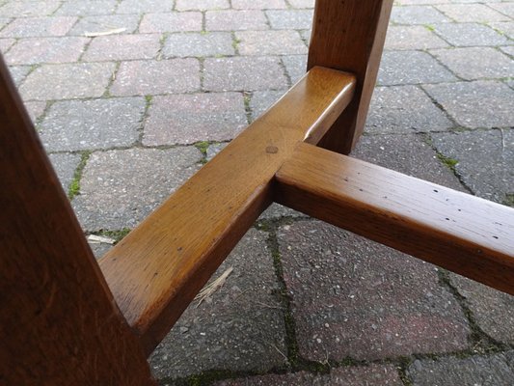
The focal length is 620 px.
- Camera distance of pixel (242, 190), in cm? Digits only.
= 39.6
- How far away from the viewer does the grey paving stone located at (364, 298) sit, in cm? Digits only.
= 46.8
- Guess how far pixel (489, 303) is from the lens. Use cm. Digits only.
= 47.0
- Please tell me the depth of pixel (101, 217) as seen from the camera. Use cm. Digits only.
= 53.7
